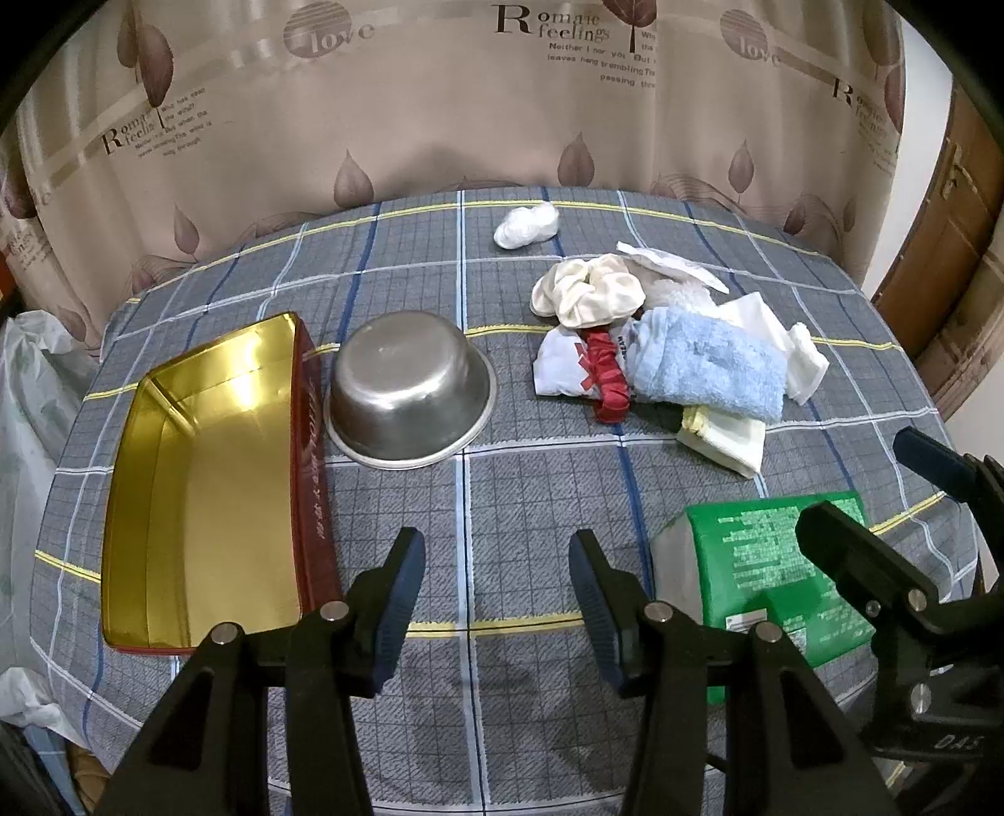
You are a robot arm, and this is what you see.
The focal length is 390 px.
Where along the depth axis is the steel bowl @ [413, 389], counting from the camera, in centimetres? 22.3 centimetres
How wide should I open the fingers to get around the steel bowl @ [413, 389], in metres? 0.111 metres
